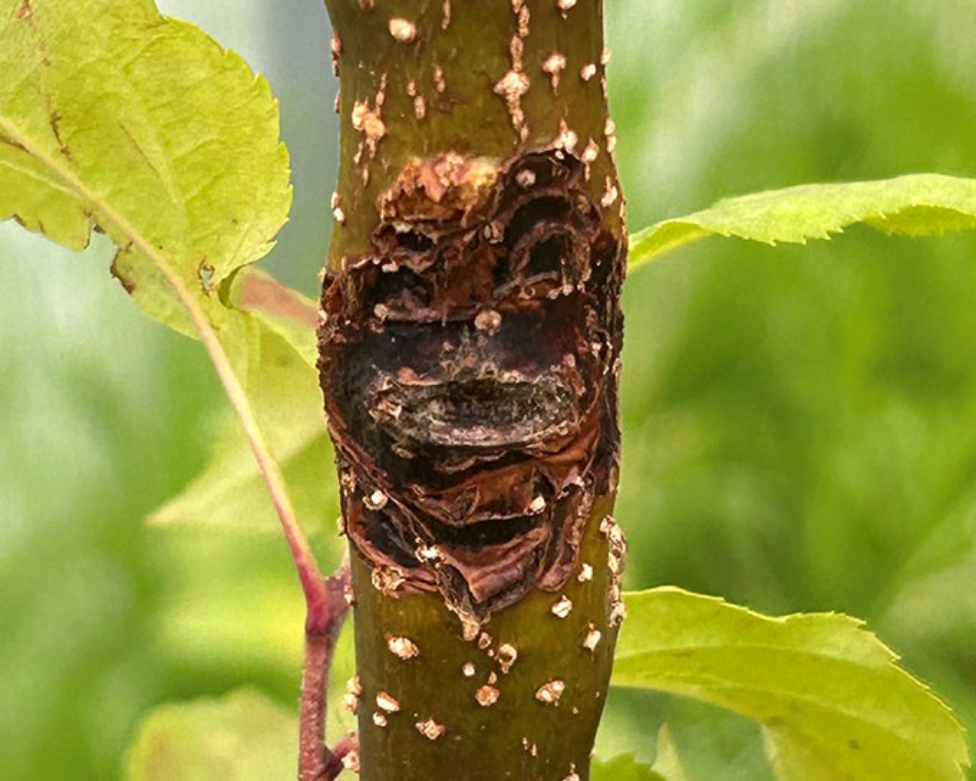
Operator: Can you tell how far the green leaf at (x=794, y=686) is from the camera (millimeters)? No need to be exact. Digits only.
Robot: 146
